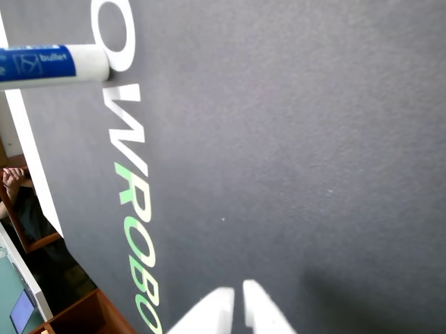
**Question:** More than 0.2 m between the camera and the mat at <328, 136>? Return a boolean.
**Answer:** false

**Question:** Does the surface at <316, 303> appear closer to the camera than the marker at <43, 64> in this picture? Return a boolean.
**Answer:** true

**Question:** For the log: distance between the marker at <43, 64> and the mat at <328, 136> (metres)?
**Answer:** 0.122

